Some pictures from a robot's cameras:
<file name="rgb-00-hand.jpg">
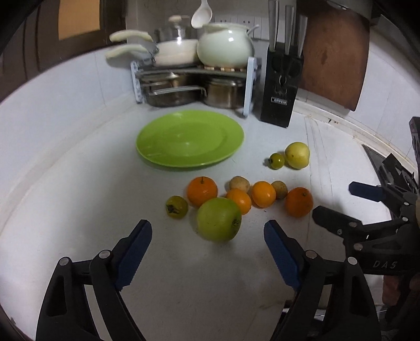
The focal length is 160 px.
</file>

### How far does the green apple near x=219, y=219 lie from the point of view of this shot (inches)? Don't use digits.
Six inches.

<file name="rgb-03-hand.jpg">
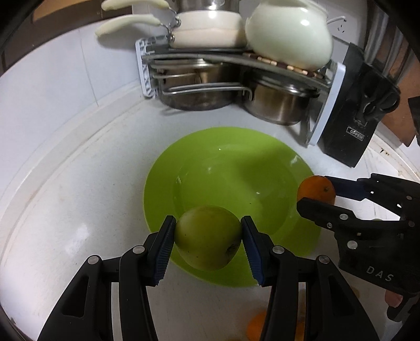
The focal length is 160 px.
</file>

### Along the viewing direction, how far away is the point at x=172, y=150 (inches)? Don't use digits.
Nine inches.

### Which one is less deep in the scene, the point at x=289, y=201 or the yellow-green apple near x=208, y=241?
The yellow-green apple near x=208, y=241.

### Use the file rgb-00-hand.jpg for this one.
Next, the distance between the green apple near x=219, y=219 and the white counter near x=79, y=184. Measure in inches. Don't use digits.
Eleven inches.

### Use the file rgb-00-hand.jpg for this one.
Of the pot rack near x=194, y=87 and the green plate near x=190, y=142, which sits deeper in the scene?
The pot rack.

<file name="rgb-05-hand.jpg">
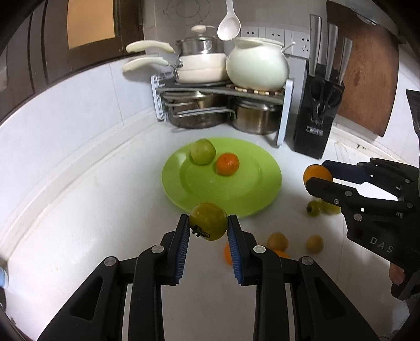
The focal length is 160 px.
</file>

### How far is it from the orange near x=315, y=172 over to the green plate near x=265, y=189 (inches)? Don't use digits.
Five inches.

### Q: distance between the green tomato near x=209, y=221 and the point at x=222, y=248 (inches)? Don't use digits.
Five inches.

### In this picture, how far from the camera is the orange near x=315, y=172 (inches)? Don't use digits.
Five inches.

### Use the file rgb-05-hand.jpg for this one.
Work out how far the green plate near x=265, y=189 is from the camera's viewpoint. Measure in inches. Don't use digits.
Ten inches.

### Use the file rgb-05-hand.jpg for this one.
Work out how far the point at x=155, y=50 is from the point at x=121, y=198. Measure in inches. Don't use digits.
Twenty inches.

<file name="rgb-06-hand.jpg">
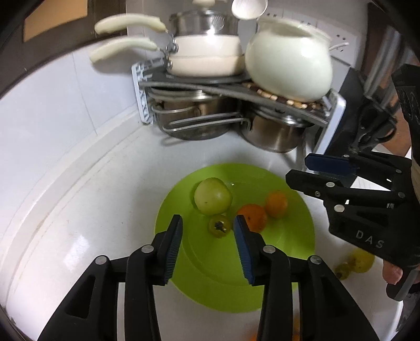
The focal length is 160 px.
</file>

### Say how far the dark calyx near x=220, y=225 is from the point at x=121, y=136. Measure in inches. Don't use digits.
Twelve inches.

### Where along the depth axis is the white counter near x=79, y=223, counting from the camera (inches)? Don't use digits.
Eight inches.

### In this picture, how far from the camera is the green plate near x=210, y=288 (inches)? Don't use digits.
Six inches.

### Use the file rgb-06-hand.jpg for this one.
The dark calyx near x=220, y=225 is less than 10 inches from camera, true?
Yes.

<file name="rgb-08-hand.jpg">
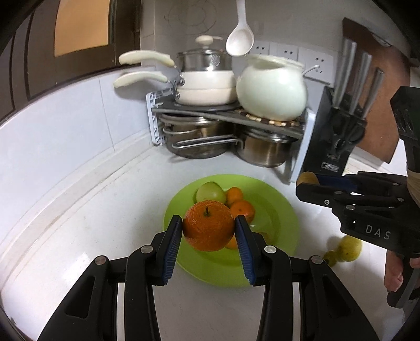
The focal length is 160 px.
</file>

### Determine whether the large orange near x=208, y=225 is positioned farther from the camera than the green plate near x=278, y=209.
No.

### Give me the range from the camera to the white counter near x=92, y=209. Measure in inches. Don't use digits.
Eleven inches.

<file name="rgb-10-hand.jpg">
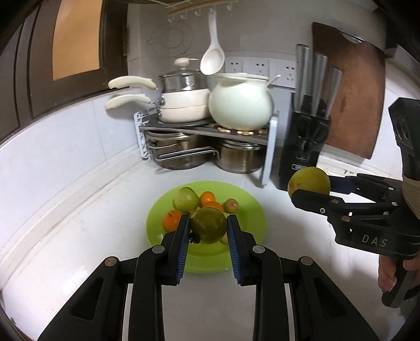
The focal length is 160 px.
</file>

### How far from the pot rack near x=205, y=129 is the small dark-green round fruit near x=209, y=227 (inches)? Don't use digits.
Twelve inches.

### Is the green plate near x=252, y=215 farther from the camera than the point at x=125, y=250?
Yes.

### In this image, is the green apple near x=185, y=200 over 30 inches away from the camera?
No.

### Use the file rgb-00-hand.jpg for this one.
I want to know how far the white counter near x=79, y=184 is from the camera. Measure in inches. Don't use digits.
Ten inches.

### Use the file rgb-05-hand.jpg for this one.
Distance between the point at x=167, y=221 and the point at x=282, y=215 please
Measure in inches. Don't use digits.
Seven inches.

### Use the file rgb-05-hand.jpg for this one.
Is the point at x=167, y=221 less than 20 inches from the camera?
Yes.

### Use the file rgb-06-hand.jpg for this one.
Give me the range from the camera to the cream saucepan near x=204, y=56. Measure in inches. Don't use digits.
Nine inches.

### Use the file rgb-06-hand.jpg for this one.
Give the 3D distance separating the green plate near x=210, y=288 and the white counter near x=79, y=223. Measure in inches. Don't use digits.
Nine inches.

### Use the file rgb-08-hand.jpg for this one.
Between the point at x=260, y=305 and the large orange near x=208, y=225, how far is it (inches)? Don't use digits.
Six inches.

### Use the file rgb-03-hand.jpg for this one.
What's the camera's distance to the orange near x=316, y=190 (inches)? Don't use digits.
Five inches.

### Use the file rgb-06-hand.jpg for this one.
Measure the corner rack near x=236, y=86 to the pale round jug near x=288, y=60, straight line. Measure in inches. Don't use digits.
Four inches.

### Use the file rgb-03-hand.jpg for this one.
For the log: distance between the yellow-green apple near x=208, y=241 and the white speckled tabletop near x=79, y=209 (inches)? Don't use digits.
Eight inches.

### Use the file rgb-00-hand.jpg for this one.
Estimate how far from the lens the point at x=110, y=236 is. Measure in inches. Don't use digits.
Seven inches.

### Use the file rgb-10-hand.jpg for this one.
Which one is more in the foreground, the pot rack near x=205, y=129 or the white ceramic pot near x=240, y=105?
The white ceramic pot.

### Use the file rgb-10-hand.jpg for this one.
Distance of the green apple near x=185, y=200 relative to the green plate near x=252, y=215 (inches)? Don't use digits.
Five inches.

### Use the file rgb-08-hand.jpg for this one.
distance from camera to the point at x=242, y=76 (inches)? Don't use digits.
Eleven inches.

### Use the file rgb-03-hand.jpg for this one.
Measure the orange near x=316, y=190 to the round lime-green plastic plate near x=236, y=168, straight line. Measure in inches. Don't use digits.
Five inches.

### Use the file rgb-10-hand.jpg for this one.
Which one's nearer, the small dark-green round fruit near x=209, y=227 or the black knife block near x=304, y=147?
The small dark-green round fruit.

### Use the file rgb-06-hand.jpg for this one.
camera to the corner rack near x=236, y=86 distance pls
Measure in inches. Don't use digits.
Nine inches.

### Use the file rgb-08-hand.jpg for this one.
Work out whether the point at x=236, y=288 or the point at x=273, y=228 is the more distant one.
The point at x=273, y=228.

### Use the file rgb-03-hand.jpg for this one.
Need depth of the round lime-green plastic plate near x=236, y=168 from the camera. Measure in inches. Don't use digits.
Nine inches.

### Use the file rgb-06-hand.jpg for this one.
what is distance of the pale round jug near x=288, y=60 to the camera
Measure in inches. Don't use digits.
Six inches.

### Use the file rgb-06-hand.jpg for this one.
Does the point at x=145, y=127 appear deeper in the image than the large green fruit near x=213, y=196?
Yes.

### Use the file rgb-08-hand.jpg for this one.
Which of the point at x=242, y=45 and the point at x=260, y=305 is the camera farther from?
The point at x=242, y=45.

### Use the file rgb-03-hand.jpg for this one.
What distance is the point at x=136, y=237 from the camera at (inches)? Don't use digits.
Six inches.

